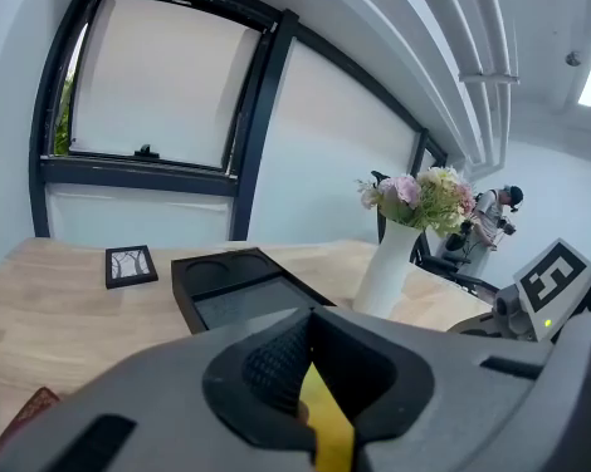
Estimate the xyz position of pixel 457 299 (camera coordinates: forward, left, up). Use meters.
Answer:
(0.554, -0.585, -0.249)

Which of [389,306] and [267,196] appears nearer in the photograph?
[389,306]

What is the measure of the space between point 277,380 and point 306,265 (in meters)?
0.538

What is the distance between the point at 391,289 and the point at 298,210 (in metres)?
0.838

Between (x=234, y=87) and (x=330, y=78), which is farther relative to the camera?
(x=330, y=78)

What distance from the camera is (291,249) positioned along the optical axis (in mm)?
700

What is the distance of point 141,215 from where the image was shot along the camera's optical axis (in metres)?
0.715

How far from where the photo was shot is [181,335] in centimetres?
27.7

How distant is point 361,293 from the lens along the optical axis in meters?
0.418

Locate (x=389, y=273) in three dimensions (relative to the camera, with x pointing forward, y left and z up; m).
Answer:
(0.371, -0.195, -0.081)

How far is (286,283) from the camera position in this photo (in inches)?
15.18

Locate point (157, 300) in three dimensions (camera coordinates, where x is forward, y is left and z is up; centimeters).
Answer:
(32.6, 26.9, -13.1)

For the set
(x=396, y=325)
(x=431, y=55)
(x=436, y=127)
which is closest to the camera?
(x=396, y=325)

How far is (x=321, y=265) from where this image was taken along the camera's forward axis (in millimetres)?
629

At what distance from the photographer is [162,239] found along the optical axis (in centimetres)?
81.8

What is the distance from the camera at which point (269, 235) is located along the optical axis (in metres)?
1.106

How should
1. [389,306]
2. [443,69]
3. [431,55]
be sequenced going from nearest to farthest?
[389,306] → [431,55] → [443,69]

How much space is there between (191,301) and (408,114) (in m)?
1.960

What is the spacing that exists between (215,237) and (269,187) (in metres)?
0.387

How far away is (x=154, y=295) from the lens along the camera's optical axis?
33.3 centimetres

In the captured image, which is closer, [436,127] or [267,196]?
[267,196]

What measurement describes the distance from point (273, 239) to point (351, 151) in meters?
0.802

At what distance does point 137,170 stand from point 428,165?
2787 millimetres
